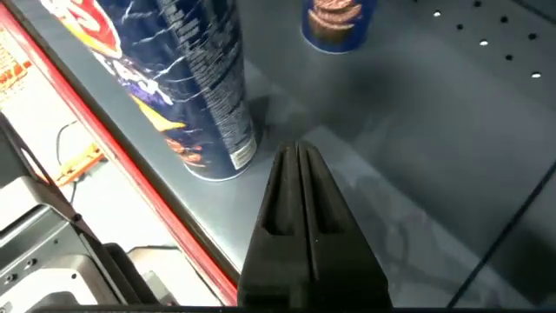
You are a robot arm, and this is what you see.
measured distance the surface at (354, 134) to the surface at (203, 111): 0.157 metres
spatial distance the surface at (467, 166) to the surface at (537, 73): 0.113 metres
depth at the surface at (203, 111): 0.141 metres
